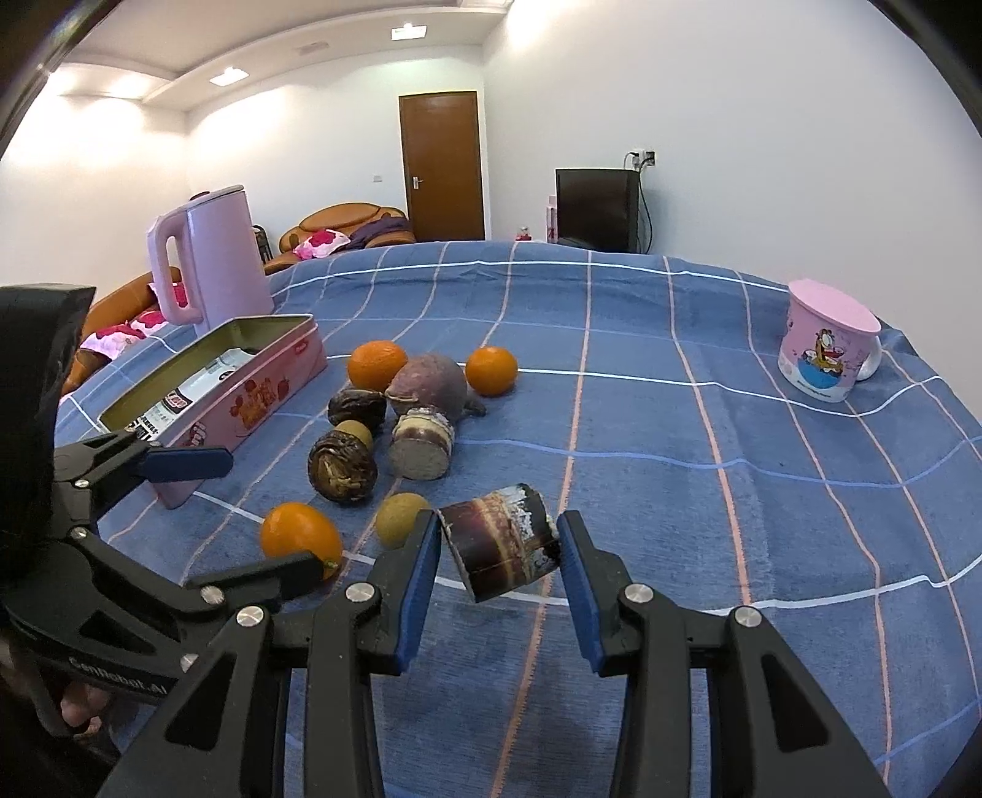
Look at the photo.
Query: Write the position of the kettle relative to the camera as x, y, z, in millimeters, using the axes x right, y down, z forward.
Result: (-379, -222, 371)
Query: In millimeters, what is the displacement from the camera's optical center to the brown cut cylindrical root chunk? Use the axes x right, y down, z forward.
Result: (1, 36, 104)
